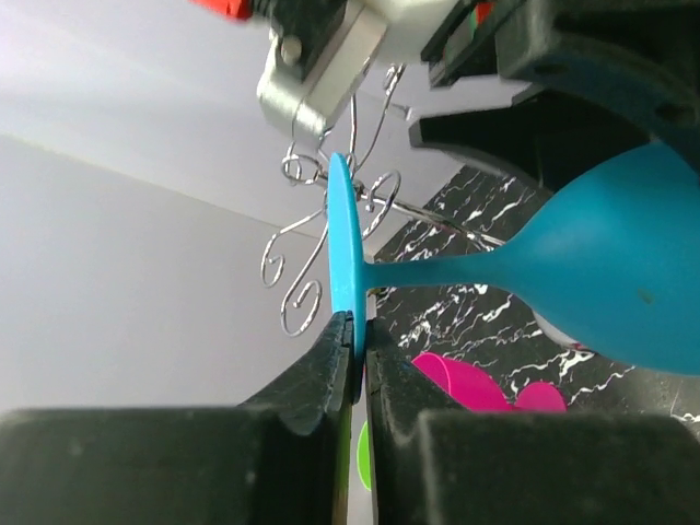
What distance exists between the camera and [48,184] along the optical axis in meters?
0.752

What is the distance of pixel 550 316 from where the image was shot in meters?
0.157

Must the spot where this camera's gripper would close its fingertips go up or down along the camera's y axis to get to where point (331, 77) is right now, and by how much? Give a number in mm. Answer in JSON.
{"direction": "up", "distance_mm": 71}

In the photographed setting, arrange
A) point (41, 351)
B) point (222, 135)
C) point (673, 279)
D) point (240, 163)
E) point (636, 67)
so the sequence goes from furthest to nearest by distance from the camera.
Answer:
point (240, 163), point (222, 135), point (41, 351), point (673, 279), point (636, 67)

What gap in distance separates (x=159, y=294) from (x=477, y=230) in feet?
1.665

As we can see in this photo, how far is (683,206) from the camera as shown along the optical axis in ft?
0.418

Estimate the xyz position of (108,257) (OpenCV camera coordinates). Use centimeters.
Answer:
(-37.3, -0.7, 74.2)

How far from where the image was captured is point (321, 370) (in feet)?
0.317

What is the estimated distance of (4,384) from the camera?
0.594m

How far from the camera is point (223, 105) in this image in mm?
716

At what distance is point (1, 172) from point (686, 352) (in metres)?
0.874

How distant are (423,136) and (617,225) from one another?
85 millimetres

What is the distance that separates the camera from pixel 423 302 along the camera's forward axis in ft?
2.637

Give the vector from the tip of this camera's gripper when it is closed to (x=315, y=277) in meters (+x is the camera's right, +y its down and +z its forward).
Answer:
(-0.069, 0.010, 0.779)

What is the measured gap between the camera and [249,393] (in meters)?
0.742

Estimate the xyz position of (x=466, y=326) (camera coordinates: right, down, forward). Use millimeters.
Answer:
(172, 94, 688)

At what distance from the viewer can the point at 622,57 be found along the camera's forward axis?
101 mm

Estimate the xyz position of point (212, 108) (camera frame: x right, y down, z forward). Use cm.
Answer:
(-20.6, -23.1, 71.8)

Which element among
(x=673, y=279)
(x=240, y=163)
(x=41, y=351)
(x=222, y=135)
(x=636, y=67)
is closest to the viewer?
(x=636, y=67)

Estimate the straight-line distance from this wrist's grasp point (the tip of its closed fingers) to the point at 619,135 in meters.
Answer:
0.139

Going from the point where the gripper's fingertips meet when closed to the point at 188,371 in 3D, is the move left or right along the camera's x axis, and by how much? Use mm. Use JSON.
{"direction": "left", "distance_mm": 244}

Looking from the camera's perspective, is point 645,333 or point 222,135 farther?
point 222,135

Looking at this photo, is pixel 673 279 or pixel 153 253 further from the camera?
pixel 153 253

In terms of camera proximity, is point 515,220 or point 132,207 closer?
point 515,220

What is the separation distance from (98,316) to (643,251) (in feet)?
2.359

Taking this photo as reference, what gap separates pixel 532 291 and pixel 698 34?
8.1cm

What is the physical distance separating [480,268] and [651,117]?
2.47 inches
